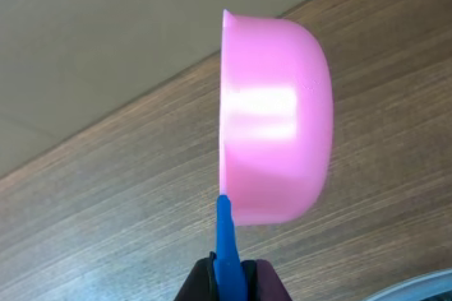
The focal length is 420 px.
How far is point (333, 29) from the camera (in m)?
0.425
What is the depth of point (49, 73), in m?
0.407
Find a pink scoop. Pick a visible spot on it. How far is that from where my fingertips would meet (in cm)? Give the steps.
Where the fingertips would meet: at (235, 279), depth: about 9.5 cm
Pink scoop: at (275, 78), depth: about 10.9 cm
Forward = object depth - fingertip depth = 10.9 - 9.5 = 1.4 cm
Right of the fingertips: about 1.0 cm
Down from the fingertips: about -4.8 cm
Straight-line distance = sqrt(forward^2 + right^2 + down^2) = sqrt(1.4^2 + 1.0^2 + (-4.8)^2) = 5.1 cm
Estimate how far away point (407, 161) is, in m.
0.361
